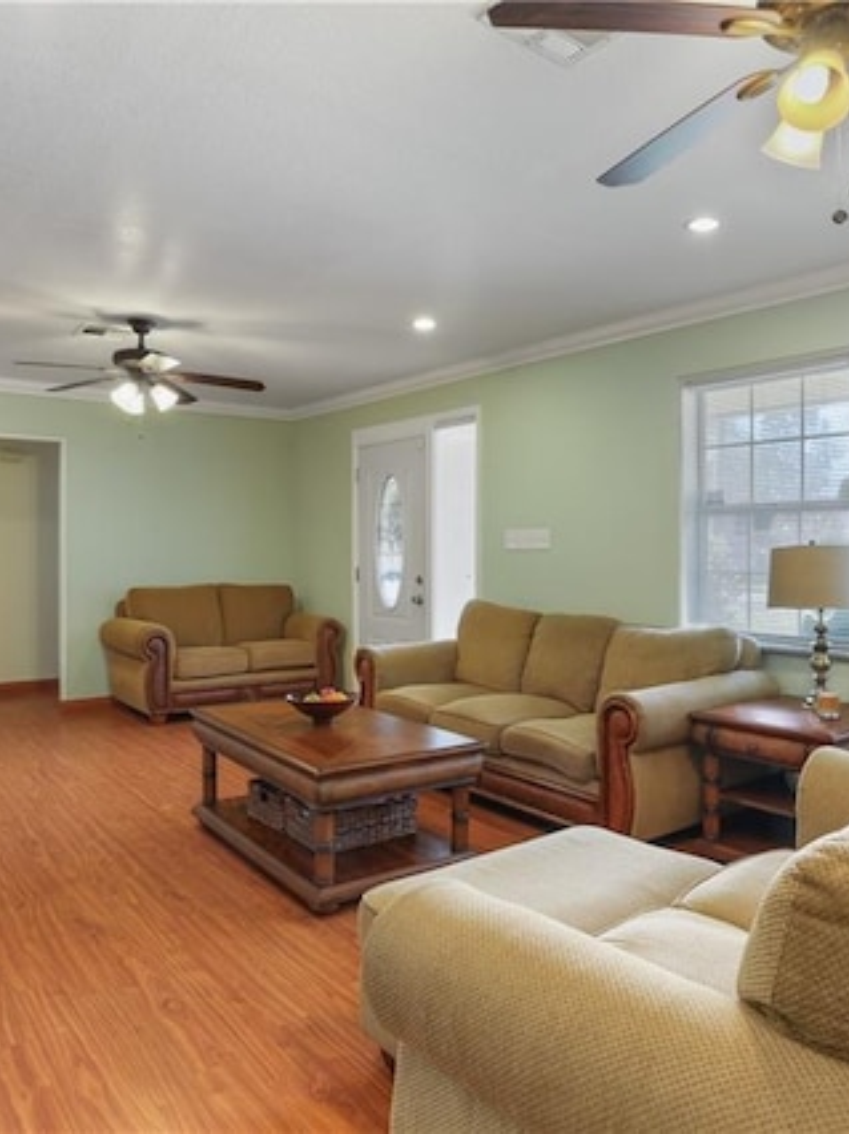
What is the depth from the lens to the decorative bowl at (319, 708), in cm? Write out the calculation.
Edges: (291, 707), (351, 697)
True span across the line of sight ≈ 24.7 cm
Apparent span = √((351 − 291)² + (707 − 697)²) = 61 px
Focal length ≈ 860 px
Depth = focal length × true span ÷ apparent span = 860 × 24.7 ÷ 61 = 348.2 cm
